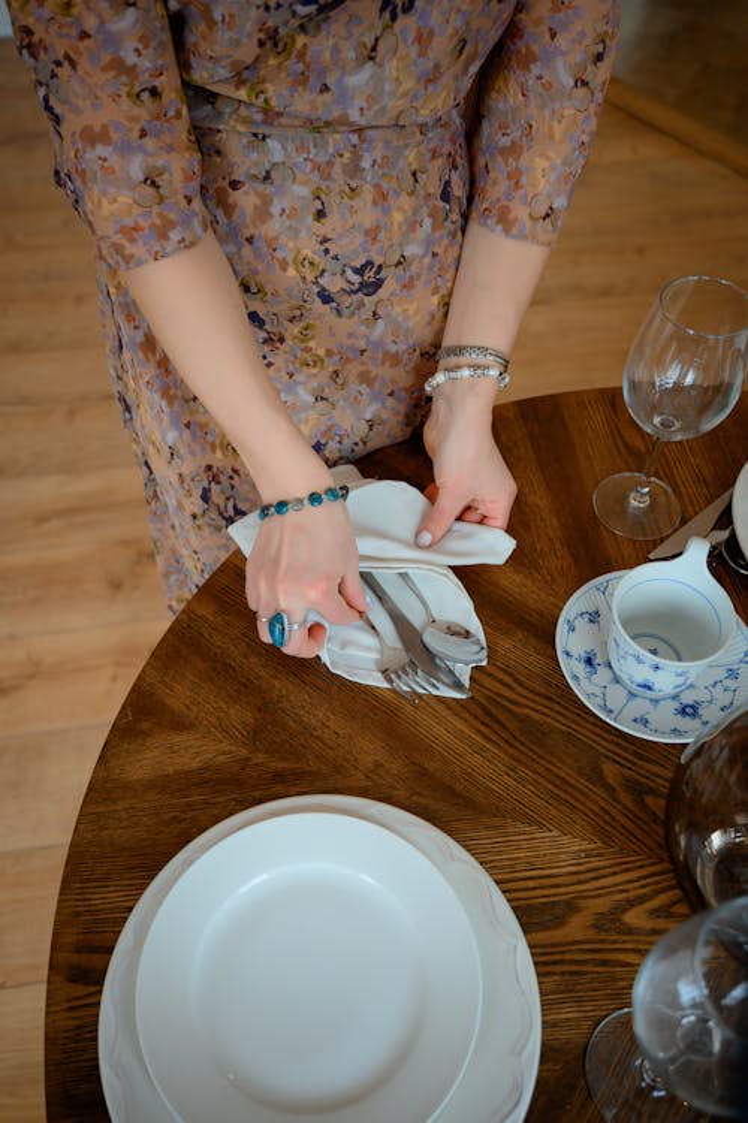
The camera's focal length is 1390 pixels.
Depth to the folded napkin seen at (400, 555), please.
108.3 cm, roughly.
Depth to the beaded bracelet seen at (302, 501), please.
104.5 cm, roughly.
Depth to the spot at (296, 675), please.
104.1 cm, roughly.
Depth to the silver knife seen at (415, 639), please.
105.3 cm, roughly.
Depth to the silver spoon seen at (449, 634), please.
104.8 cm, roughly.
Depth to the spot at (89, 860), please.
95.8 cm, roughly.
